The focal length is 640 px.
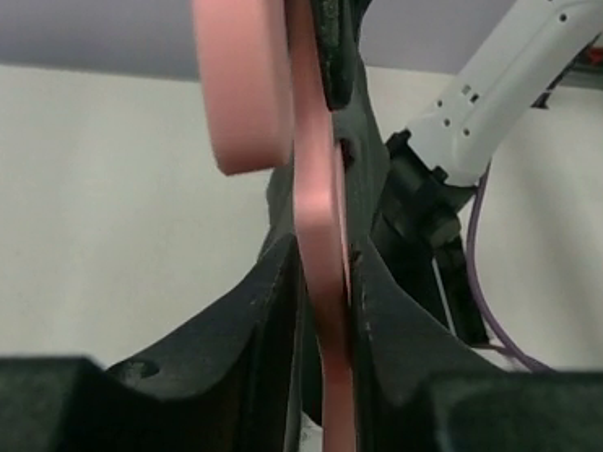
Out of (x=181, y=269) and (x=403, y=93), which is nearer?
(x=181, y=269)

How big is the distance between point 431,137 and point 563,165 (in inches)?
13.66

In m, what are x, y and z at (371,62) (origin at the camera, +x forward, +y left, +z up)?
(0.799, -0.090, 0.211)

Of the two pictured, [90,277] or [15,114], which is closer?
[90,277]

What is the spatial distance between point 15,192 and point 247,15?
1.955 ft

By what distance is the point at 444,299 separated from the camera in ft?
1.996

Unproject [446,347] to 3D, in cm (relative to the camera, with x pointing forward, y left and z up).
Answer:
(8.8, -2.0, -1.7)

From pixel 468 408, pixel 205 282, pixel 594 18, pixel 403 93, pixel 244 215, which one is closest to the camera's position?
pixel 468 408

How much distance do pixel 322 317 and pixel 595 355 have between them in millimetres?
567

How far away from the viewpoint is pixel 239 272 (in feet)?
0.406

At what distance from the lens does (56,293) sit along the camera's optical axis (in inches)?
21.85

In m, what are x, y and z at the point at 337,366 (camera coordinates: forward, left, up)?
(0.129, -0.007, -0.028)

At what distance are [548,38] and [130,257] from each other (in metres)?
0.399

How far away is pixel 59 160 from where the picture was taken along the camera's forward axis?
64.2cm

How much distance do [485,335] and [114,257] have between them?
0.349 metres

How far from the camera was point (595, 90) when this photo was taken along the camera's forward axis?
0.889m

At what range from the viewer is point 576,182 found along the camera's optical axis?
75.2cm

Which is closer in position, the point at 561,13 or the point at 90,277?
the point at 561,13

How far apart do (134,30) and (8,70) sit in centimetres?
14.1

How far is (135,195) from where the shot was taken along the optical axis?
63.2 centimetres

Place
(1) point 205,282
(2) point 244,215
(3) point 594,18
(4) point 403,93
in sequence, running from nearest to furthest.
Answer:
(3) point 594,18 → (1) point 205,282 → (2) point 244,215 → (4) point 403,93

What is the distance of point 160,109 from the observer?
709 mm

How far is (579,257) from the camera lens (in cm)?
67.8
